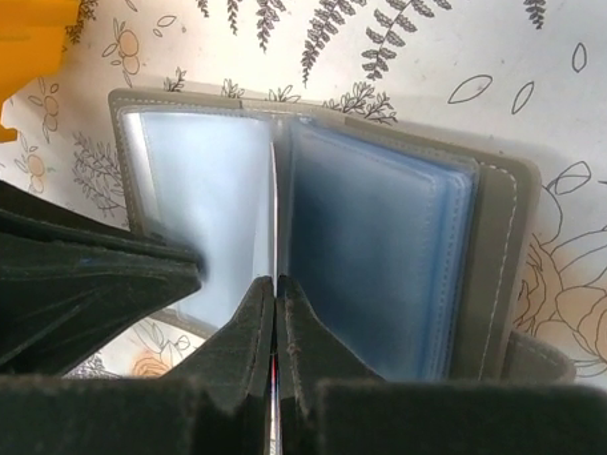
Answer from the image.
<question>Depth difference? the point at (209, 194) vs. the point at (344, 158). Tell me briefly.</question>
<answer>The depth of the point at (209, 194) exceeds that of the point at (344, 158) by 3.8 centimetres.</answer>
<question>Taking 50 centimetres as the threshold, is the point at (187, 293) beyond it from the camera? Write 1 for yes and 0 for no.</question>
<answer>0</answer>
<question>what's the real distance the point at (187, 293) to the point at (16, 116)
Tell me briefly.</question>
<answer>distance from the point at (187, 293) to the point at (16, 116) is roughly 13.3 centimetres</answer>
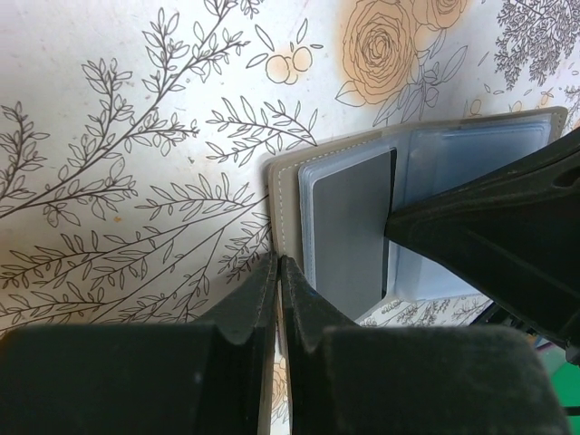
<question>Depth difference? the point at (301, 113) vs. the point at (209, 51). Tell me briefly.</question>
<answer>The depth of the point at (301, 113) exceeds that of the point at (209, 51) by 2.5 centimetres.</answer>
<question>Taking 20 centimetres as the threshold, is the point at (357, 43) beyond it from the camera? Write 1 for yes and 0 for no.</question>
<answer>0</answer>
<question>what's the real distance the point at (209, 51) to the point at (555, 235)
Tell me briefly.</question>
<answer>distance from the point at (209, 51) to the point at (555, 235) is roughly 13.3 centimetres</answer>
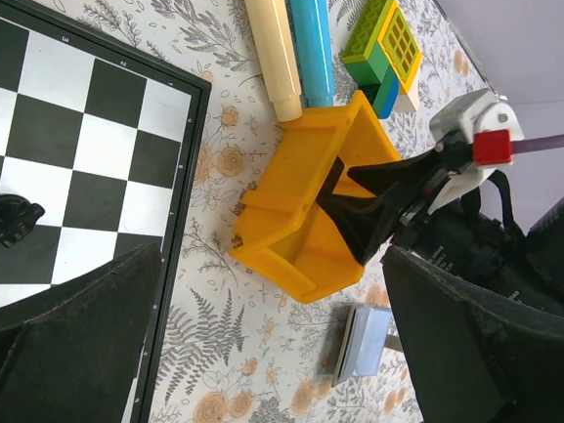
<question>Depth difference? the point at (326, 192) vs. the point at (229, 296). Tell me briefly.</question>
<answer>The depth of the point at (326, 192) exceeds that of the point at (229, 296) by 7.2 centimetres.</answer>
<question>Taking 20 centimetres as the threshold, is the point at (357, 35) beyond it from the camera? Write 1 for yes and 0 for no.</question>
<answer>1</answer>
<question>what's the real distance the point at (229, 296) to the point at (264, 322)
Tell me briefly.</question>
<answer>distance from the point at (229, 296) to the point at (264, 322) is roughly 6.2 centimetres</answer>
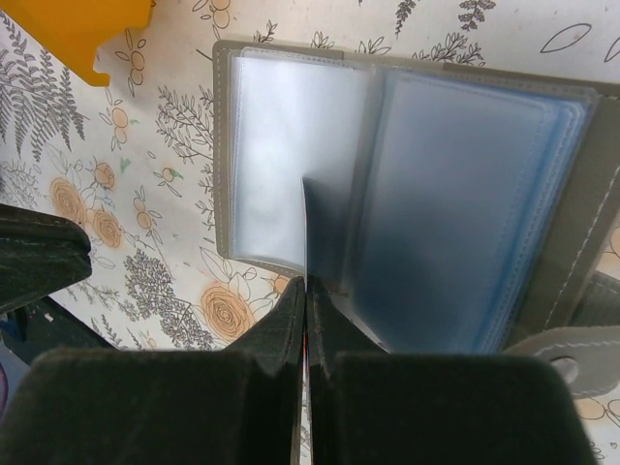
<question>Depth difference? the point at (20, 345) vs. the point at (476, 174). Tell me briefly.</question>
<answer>The depth of the point at (20, 345) exceeds that of the point at (476, 174) by 30.8 centimetres.</answer>
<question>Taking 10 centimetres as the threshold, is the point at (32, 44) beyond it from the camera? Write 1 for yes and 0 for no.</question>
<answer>1</answer>
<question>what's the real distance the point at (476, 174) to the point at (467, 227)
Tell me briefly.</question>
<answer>distance from the point at (476, 174) to the point at (467, 227) is roughly 1.7 centimetres</answer>
